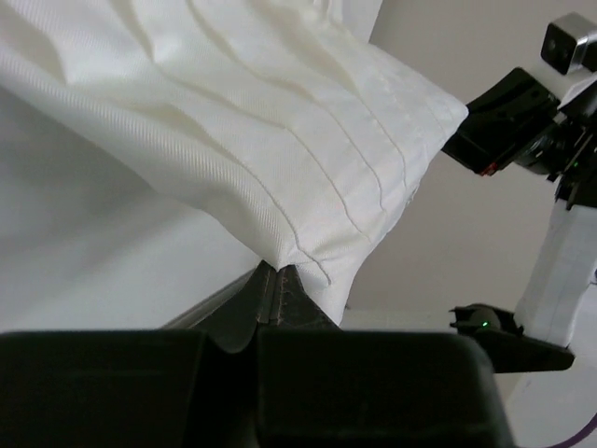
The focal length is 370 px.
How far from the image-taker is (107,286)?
0.876ft

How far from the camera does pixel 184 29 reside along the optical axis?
19.6 centimetres

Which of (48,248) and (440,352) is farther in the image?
(48,248)

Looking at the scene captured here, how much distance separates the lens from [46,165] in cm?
18.4

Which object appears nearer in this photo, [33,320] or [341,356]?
[341,356]

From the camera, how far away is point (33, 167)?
0.583 feet

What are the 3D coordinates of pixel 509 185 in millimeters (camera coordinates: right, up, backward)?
(451, 87, -750)

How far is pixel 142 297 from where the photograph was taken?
0.316m

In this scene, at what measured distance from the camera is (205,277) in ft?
1.396

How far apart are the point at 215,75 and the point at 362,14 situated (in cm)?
50.8

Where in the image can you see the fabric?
(280,140)

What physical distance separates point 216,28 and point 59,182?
124 millimetres

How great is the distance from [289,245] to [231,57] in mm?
135

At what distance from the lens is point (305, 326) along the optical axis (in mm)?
81

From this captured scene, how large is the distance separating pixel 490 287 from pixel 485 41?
0.509 meters

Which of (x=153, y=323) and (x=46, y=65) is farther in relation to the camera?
(x=153, y=323)

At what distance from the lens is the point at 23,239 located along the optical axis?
189 millimetres

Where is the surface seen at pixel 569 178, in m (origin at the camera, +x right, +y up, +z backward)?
(0.334, 0.059, -0.434)
